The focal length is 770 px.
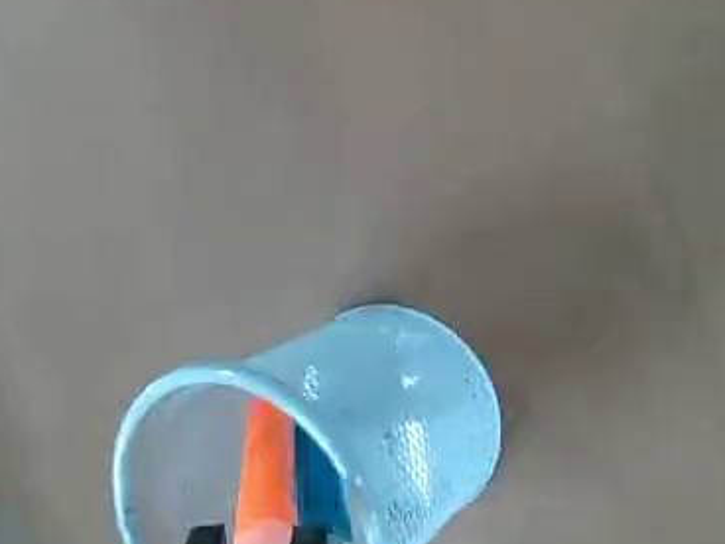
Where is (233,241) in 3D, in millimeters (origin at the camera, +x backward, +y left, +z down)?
(-305, 52, -12)

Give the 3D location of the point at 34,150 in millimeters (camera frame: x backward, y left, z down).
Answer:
(-352, 156, -58)

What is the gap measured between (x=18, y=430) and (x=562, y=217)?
1.003 feet

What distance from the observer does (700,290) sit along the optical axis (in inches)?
8.98

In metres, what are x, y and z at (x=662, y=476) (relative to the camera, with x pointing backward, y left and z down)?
(-0.242, -0.093, 0.063)

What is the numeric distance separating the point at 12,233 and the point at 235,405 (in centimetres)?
21.4

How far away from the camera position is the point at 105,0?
31.6 cm

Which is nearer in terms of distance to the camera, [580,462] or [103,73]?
[580,462]

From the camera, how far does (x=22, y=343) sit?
0.38 m

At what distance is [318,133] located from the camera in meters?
0.28

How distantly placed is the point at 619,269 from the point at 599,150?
36mm

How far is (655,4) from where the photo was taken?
0.728 feet

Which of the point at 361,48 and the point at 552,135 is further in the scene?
the point at 361,48

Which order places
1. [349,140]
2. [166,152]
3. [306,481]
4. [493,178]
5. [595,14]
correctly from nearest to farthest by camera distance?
[306,481], [595,14], [493,178], [349,140], [166,152]

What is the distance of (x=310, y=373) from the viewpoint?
0.20m

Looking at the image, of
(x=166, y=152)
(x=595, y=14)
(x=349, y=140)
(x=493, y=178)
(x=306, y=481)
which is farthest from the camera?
(x=166, y=152)

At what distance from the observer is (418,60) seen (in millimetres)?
257

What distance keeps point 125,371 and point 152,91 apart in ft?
0.42

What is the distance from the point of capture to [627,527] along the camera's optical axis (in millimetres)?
249

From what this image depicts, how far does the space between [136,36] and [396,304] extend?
156 millimetres

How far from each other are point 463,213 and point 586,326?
0.05m

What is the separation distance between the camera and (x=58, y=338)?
36.6 centimetres

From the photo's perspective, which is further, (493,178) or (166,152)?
(166,152)
